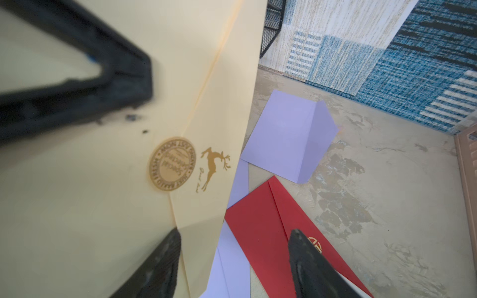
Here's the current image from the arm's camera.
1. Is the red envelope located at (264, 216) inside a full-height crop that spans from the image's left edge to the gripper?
No.
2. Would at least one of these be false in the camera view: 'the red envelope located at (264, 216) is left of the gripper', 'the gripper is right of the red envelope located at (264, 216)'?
Yes.
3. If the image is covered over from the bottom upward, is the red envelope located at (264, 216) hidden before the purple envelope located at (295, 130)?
Yes.
